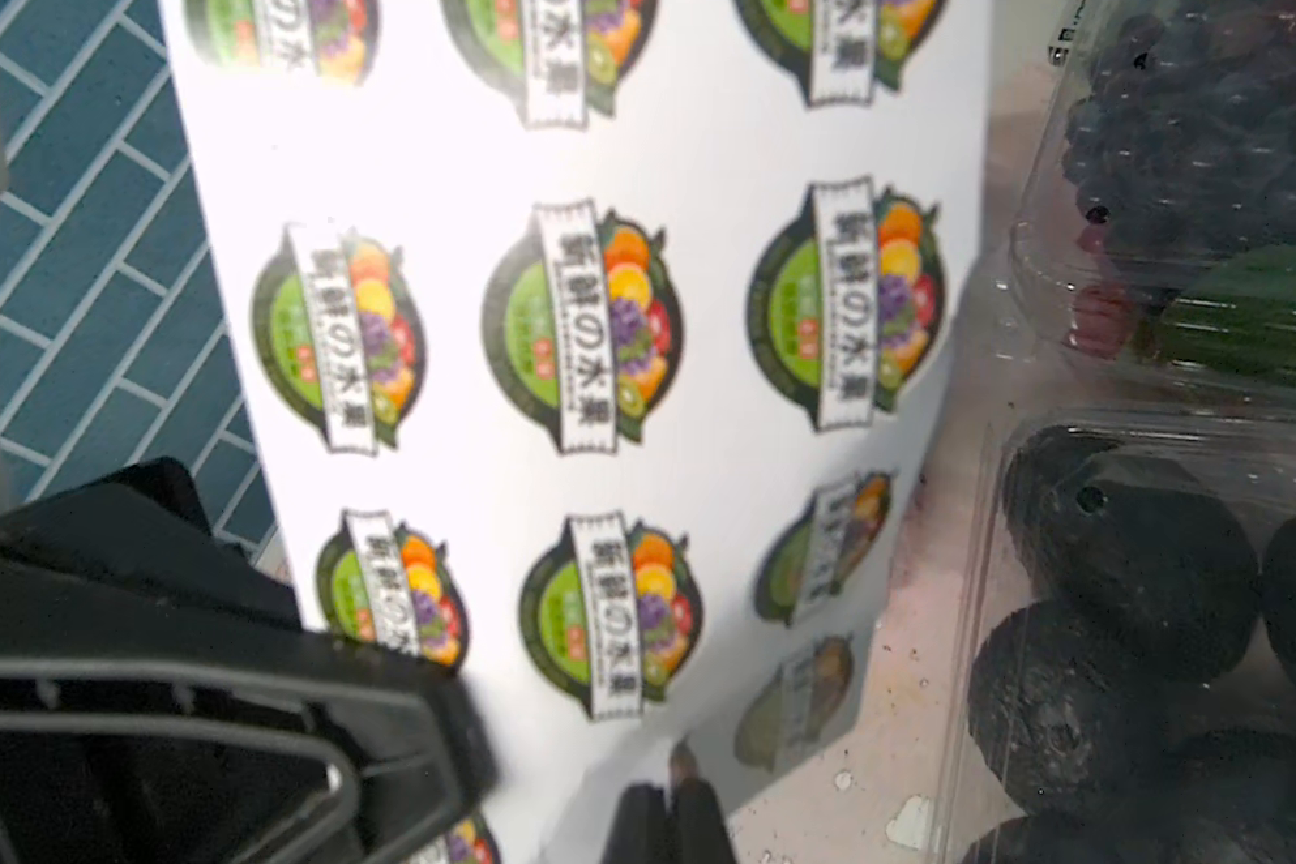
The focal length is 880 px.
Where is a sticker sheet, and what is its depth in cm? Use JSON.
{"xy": [606, 180], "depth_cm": 8.2}
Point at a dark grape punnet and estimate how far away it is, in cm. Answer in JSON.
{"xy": [1280, 138], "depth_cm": 28.9}
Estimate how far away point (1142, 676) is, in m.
0.24
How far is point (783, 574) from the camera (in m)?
0.09
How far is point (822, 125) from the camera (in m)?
0.08
